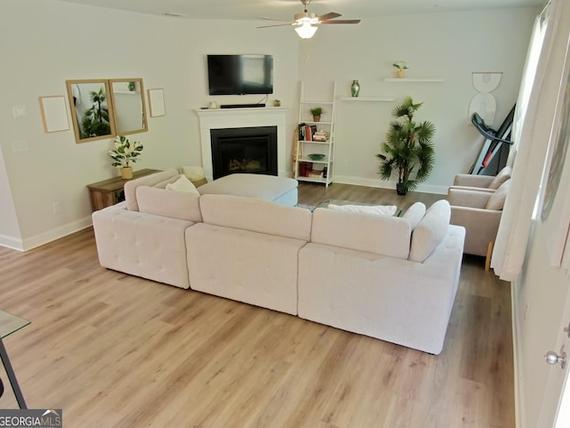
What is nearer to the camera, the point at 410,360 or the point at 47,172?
the point at 410,360

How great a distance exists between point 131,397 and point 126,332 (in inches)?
27.2

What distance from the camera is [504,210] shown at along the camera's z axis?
9.46 ft

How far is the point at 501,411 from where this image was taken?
2.16 metres

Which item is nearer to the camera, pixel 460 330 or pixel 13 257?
pixel 460 330

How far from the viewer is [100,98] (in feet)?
16.0

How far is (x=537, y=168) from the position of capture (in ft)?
8.24

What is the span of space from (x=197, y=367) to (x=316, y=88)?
5372mm

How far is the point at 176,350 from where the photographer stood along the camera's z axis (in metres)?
2.69

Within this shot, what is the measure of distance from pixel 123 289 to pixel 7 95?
7.61 feet

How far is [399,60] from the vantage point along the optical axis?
6015 mm

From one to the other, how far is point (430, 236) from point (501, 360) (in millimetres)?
939

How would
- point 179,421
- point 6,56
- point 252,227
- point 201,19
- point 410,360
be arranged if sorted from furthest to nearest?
point 201,19, point 6,56, point 252,227, point 410,360, point 179,421

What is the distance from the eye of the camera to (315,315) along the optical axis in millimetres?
2925

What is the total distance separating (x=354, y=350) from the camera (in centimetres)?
268

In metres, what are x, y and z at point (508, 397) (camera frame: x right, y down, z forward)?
(1.28, 1.05, 2.25)

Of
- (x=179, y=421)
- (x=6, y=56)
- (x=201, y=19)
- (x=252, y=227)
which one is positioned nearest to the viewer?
(x=179, y=421)

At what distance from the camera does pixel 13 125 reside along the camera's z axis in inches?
158

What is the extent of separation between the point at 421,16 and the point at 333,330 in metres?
4.91

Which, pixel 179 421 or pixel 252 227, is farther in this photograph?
pixel 252 227

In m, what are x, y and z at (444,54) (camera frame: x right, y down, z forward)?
(2.32, -2.32, 5.70)

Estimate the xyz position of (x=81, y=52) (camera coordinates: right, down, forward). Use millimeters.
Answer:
(-2379, -1883, 4591)

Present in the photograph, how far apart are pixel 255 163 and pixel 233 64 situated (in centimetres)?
170
